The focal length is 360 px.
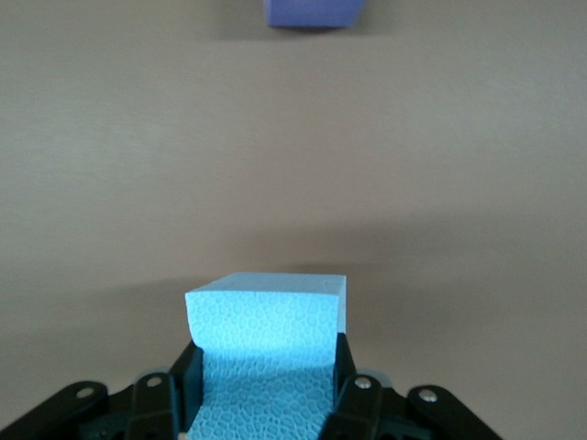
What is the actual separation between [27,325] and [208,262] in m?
0.133

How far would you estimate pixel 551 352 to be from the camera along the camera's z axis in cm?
29.3

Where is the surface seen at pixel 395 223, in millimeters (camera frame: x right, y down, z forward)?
(75, 1, 268)

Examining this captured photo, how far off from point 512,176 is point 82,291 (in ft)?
1.087

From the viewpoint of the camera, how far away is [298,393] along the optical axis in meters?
0.133

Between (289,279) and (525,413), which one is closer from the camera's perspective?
(289,279)

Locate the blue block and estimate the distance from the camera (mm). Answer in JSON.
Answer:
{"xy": [266, 344], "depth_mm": 133}

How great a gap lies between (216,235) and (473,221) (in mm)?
196

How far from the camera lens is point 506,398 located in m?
0.293

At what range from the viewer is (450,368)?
28.5cm

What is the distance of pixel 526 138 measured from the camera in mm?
273

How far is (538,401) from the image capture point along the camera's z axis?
29.7 cm

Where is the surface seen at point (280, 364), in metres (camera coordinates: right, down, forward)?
(-0.006, 0.054, 0.134)

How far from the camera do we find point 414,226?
0.270 meters

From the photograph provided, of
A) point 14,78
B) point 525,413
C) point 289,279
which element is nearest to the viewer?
point 289,279

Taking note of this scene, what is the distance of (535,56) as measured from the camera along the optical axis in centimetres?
26.7

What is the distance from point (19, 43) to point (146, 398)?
0.247 meters

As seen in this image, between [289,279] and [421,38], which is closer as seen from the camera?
[289,279]
